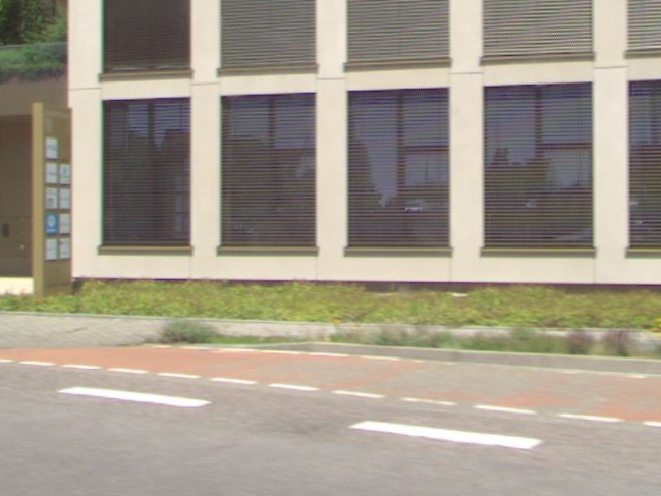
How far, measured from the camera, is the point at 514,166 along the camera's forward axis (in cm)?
1901

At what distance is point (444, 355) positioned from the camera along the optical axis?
11.2 meters

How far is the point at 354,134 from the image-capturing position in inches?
784

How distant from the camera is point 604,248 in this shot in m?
18.3

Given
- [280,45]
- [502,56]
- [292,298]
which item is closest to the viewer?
[292,298]

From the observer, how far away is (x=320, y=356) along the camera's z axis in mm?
10876

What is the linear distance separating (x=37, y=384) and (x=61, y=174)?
10.5 meters

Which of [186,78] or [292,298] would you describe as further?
[186,78]

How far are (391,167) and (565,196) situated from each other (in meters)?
3.49

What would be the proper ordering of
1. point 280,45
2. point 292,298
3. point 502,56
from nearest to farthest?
point 292,298 < point 502,56 < point 280,45

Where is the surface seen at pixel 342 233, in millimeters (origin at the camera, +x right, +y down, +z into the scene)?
(257, -270, 19787)

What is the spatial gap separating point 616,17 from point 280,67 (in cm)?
661

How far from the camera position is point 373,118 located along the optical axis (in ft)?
65.3

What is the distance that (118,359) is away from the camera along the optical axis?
425 inches

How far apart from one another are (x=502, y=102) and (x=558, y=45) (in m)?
1.50

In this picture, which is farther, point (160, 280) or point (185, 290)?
point (160, 280)

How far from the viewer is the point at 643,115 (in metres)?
18.3

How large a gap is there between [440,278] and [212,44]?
6.59m

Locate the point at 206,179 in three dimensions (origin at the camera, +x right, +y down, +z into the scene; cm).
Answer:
(-253, -136, 2060)

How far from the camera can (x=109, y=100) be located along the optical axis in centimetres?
2143

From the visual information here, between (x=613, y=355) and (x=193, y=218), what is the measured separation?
12.3 meters

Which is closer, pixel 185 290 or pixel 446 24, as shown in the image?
pixel 185 290

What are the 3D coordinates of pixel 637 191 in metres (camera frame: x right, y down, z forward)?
(5.71, -1.00, 18.36)
